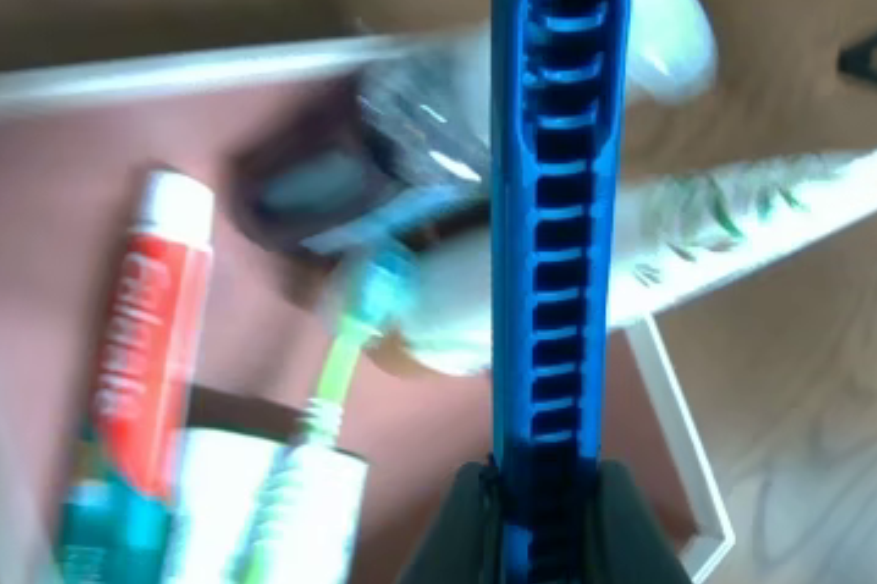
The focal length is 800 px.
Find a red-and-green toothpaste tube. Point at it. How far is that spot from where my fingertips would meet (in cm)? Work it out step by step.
Where the fingertips would meet: pixel (516, 505), depth: about 9.5 cm
Red-and-green toothpaste tube: pixel (118, 507), depth: about 21.0 cm
Ahead = object depth - fingertip depth = 21.0 - 9.5 = 11.5 cm
Right of the fingertips: about -10.8 cm
Down from the fingertips: about 4.2 cm
Total distance = sqrt(ahead^2 + right^2 + down^2) = sqrt(11.5^2 + (-10.8)^2 + 4.2^2) = 16.3 cm
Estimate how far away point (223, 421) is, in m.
0.256
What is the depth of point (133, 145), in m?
0.256
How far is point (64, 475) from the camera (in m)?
0.223
